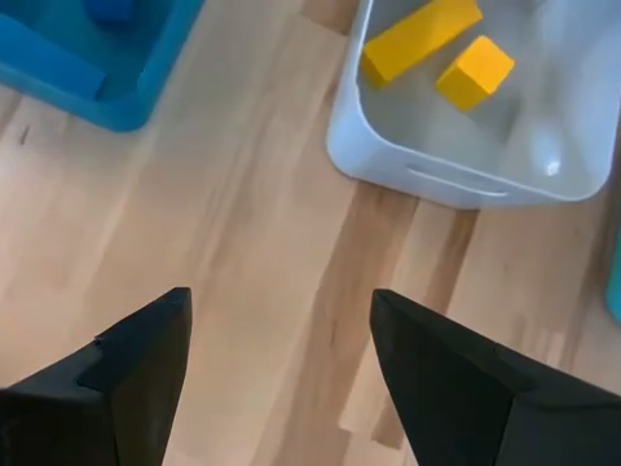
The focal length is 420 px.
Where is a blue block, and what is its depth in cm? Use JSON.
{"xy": [13, 44], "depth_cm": 24.4}
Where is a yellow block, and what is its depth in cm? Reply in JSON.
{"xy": [474, 77], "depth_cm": 26.8}
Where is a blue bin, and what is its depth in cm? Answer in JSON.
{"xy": [114, 58], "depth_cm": 27.3}
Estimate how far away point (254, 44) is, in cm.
28.5
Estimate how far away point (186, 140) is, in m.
0.27
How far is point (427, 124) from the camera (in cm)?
28.9
